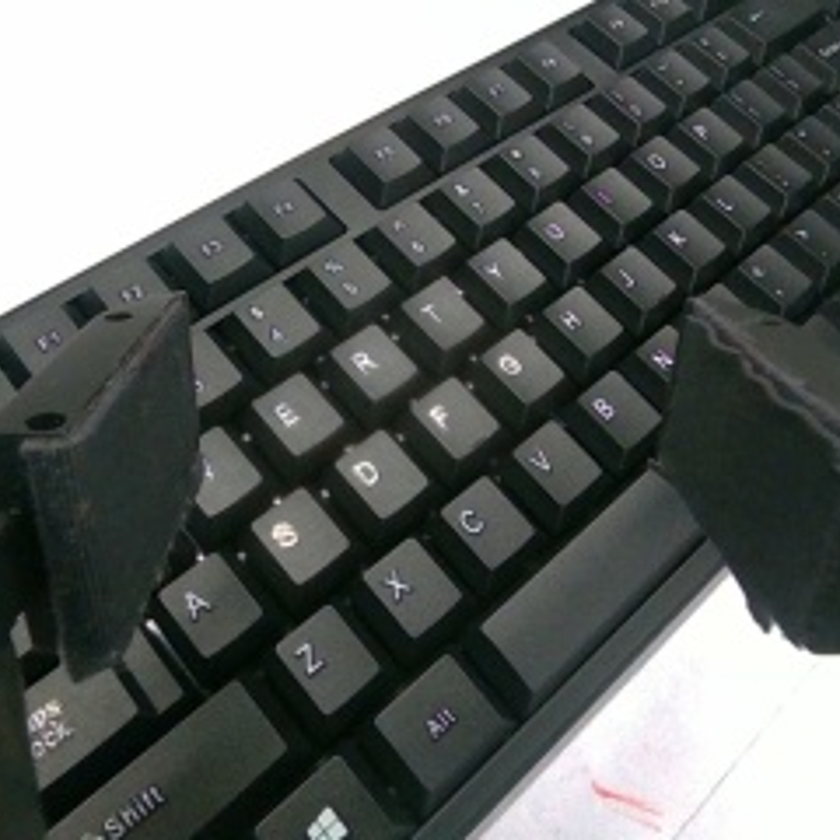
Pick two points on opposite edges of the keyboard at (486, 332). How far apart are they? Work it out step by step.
Physical size: about 13.1 cm
Edge pixels: (371, 119), (652, 639)
Size in pixels = sqrt((652 - 371)^2 + (639 - 119)^2) = 591 px
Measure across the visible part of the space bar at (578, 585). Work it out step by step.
Physical size: about 1.6 cm
Edge pixels: (554, 561), (618, 625)
Size in pixels = sqrt((618 - 554)^2 + (625 - 561)^2) = 91 px
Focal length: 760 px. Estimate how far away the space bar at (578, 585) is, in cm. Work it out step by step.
Depth = focal length * physical size / size in pixels = 760 * 1.6 / 91 = 13.4 cm
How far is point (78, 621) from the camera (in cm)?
7.9
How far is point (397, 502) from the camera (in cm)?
13.7
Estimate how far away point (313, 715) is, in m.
0.12
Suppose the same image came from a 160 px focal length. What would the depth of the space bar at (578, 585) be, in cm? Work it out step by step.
Depth = focal length * physical size / size in pixels = 160 * 1.6 / 91 = 2.8 cm
